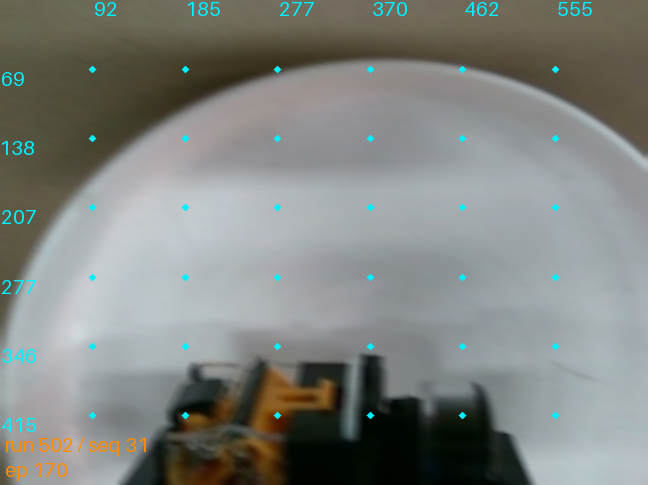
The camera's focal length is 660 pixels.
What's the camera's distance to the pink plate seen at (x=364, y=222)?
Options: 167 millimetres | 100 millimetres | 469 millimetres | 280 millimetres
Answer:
167 millimetres
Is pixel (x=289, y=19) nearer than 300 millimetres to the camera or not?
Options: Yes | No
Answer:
Yes
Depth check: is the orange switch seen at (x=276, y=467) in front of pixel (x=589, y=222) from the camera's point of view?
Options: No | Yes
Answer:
Yes
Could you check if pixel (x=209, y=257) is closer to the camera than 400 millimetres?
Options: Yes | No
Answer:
Yes
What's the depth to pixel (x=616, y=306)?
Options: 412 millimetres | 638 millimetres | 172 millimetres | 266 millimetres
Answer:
172 millimetres
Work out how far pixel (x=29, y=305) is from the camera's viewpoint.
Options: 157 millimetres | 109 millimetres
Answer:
157 millimetres
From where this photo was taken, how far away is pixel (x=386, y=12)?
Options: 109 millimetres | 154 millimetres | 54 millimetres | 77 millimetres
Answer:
154 millimetres
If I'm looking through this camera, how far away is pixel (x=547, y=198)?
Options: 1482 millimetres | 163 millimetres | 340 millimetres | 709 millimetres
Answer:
163 millimetres
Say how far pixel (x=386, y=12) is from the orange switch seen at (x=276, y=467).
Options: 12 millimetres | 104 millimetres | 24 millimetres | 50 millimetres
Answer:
104 millimetres
